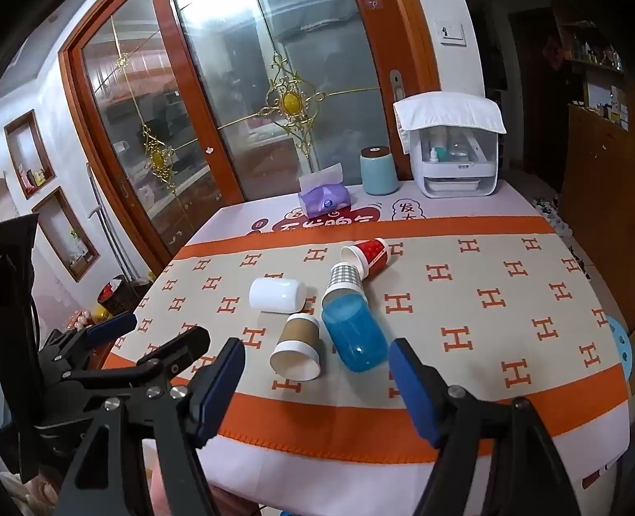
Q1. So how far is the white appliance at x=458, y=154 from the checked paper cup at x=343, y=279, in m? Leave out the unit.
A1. 0.501

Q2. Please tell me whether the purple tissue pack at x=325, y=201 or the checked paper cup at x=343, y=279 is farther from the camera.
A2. purple tissue pack

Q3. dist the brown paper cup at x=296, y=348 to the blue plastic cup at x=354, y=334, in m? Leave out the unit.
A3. 0.080

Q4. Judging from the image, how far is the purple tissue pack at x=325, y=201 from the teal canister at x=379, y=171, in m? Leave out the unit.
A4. 0.186

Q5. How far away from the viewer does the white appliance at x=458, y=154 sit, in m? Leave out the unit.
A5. 0.563

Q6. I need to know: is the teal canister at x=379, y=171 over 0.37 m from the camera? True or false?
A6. true

